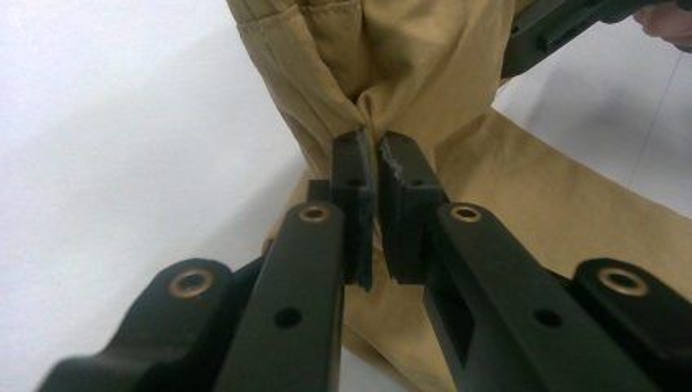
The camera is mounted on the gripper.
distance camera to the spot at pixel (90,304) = 14 centimeters.
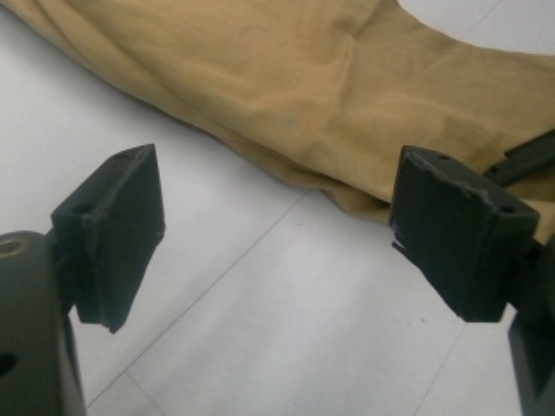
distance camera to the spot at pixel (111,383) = 13 centimeters.
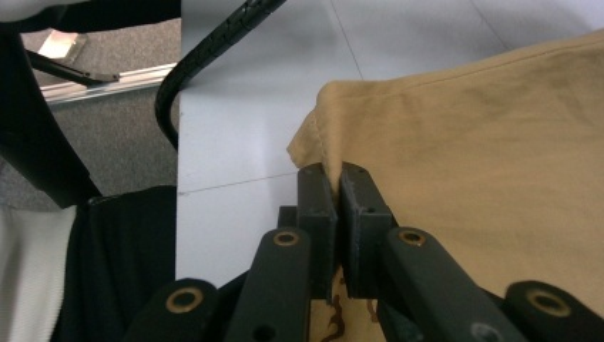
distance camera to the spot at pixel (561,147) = 14 centimeters.
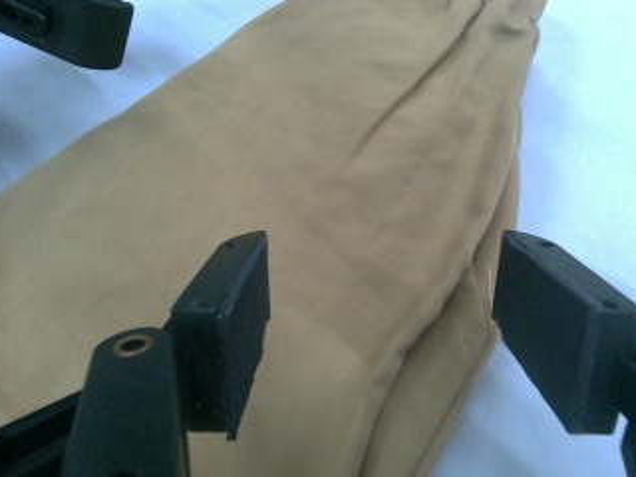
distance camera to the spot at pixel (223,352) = 7 centimeters.
